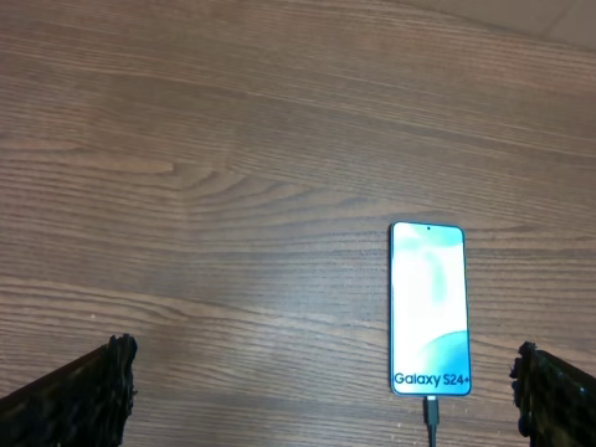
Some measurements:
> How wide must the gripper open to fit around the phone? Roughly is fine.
7 centimeters
